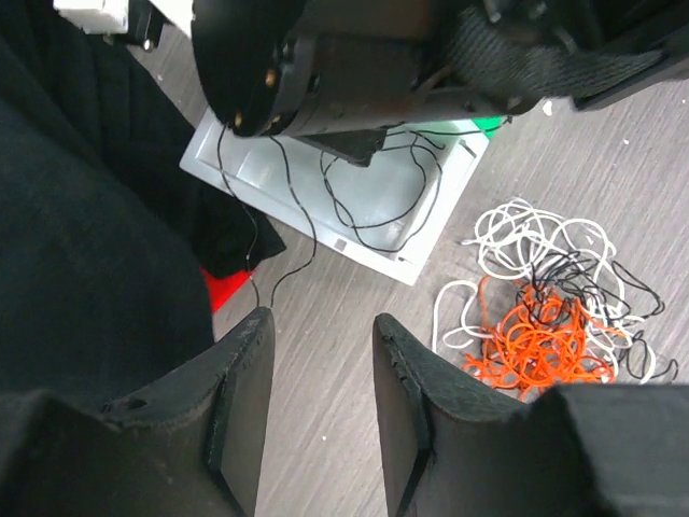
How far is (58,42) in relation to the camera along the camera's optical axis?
1.076ft

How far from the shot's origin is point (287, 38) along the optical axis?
0.10m

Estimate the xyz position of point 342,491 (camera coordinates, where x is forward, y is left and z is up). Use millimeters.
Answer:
(380, 2, -192)

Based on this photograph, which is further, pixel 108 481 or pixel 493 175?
pixel 493 175

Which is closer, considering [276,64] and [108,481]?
[108,481]

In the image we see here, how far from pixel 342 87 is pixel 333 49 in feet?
0.04

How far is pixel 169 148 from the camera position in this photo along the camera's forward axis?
0.37 m

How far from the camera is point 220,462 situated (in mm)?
74

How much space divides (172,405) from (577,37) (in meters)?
0.13

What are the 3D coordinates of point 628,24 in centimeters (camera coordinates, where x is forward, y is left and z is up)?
(11.6, -6.9, 5.7)

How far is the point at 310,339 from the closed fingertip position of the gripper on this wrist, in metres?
0.24

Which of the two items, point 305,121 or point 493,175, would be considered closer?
point 305,121

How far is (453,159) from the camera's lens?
0.33 metres

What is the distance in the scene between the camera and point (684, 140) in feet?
1.17

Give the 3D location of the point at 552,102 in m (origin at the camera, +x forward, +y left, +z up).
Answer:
(0.365, -0.161, 0.120)

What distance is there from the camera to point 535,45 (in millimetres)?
124

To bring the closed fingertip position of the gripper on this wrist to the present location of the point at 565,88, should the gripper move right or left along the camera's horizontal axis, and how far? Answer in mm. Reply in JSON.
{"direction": "right", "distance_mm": 71}

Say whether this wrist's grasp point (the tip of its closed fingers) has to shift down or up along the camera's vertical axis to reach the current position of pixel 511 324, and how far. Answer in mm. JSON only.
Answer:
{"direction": "down", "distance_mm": 29}

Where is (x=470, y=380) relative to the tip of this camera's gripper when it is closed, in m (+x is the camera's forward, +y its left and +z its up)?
(-0.060, -0.032, -0.004)

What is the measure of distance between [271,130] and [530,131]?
0.990 ft

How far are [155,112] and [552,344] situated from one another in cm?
35.7

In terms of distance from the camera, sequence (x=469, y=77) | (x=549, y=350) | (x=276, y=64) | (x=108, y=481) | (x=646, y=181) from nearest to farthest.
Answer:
(x=108, y=481) → (x=276, y=64) → (x=469, y=77) → (x=549, y=350) → (x=646, y=181)

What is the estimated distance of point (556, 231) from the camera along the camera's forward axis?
36.1cm

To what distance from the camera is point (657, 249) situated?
35.7cm

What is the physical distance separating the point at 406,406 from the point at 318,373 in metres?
0.31

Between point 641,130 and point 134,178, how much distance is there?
1.284ft

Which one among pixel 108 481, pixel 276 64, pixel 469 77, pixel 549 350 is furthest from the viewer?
pixel 549 350
